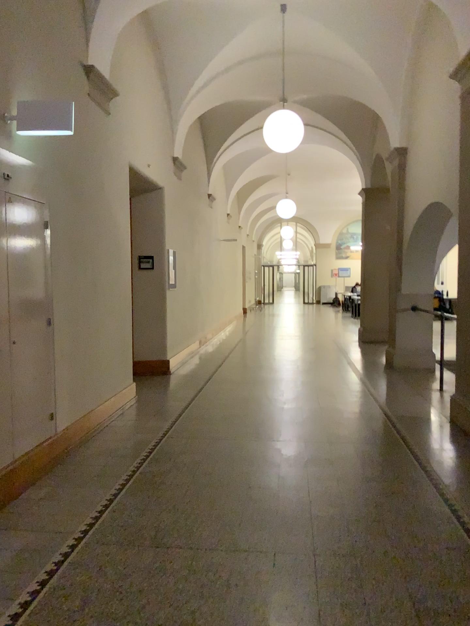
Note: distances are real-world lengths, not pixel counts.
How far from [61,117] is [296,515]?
2.85m

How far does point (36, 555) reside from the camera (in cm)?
260

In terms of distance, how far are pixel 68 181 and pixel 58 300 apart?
102cm

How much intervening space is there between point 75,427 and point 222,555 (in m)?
2.14

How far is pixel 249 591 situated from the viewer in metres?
2.28

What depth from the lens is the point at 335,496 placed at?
3.26m

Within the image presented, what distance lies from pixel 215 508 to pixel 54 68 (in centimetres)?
341

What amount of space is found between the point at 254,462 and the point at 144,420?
1468 millimetres

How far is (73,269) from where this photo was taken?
4375 millimetres

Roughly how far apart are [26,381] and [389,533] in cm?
244

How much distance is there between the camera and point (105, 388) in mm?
4969

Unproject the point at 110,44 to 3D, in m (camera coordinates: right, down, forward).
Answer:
(-1.16, -2.46, 4.87)

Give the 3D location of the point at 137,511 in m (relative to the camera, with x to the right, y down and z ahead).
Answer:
(-0.57, 1.21, 3.06)

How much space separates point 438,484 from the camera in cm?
343

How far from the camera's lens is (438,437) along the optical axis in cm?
435

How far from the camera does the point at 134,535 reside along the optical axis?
2775 millimetres

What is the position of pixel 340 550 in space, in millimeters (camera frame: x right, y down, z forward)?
(538, 1236, 2627)

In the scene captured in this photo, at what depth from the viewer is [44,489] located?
11.2ft
